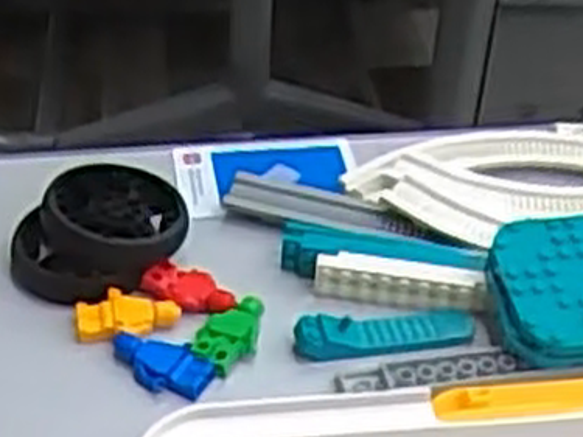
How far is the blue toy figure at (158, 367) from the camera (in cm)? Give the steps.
Edges: (114, 352), (216, 375)
True size ≈ 3.9 cm
Size in the image = sqrt((216 - 114)^2 + (375 - 352)^2) = 105 px
Focal length ≈ 1200 px
Depth = focal length * true size / size in the image = 1200 * 3.9 / 105 = 44.6 cm
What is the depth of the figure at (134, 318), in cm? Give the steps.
Edges: (73, 321), (180, 307)
True size ≈ 4.2 cm
Size in the image = sqrt((180 - 73)^2 + (321 - 307)^2) = 108 px
Depth = focal length * true size / size in the image = 1200 * 4.2 / 108 = 46.7 cm
